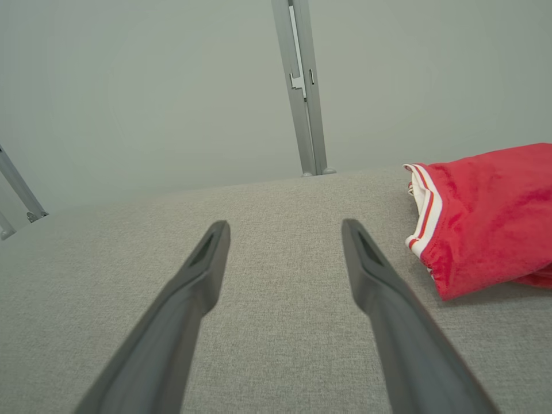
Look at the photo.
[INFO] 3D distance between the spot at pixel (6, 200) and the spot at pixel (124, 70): 56.0 centimeters
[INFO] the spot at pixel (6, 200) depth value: 78.6 centimeters
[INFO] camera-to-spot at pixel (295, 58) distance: 56.1 centimeters
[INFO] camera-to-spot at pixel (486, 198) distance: 23.1 centimeters
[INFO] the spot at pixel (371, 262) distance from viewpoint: 8.5 centimeters
